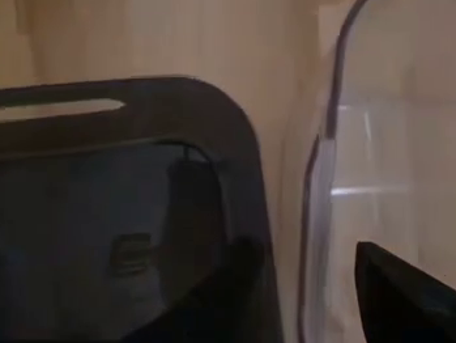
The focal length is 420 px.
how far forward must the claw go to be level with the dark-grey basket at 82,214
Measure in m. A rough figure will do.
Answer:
The axial distance from the jaws to the dark-grey basket at 82,214 is 0.09 metres.
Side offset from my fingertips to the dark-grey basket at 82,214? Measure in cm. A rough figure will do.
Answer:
Lining my fingers up with the dark-grey basket at 82,214 takes a sideways move of 10 centimetres left.
